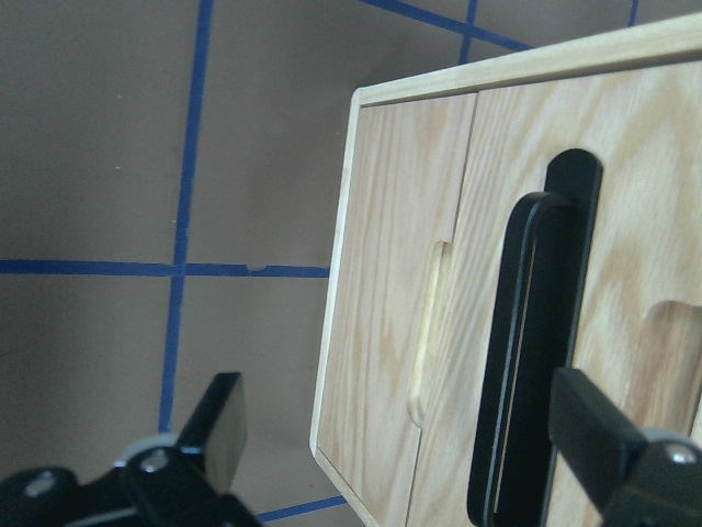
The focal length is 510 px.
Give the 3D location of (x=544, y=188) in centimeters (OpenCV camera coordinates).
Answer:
(8.9, -3.5, 24.7)

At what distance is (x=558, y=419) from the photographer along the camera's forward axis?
140 millimetres

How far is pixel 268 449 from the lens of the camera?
465 mm

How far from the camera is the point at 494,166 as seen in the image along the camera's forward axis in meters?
0.278

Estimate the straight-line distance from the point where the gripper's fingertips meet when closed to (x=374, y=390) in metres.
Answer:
0.227

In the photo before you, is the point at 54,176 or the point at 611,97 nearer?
the point at 611,97

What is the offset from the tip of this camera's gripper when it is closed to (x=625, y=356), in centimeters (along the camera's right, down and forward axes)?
(9.8, 0.0, 5.1)

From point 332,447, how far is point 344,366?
0.074 meters

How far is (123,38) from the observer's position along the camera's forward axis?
346mm

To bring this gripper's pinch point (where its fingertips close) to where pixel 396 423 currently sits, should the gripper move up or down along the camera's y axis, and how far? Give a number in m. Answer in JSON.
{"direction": "down", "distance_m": 0.071}

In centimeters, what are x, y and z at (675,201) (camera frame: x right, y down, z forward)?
(12.1, -2.3, 19.7)

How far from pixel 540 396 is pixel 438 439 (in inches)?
3.73

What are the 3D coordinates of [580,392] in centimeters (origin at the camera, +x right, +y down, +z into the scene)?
(5.6, 3.3, 12.9)

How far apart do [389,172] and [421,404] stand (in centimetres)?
16.4

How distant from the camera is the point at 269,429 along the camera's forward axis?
18.15 inches

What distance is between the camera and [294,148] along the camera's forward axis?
1.369 feet

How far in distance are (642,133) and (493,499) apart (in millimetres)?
174

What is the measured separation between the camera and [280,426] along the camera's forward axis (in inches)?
18.34

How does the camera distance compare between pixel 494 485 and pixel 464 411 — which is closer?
pixel 494 485

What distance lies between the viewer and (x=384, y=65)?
17.27 inches

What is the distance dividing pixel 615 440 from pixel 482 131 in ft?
0.691

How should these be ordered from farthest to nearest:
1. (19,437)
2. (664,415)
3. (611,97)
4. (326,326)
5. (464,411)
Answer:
1. (326,326)
2. (19,437)
3. (464,411)
4. (611,97)
5. (664,415)

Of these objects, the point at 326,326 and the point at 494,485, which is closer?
the point at 494,485

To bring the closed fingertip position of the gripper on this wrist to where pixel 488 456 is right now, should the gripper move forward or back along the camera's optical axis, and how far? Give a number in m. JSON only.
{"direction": "forward", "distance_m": 0.078}

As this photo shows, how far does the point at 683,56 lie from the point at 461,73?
131 millimetres

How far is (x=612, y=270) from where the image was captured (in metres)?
0.217

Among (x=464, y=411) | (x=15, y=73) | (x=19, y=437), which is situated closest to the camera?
(x=464, y=411)
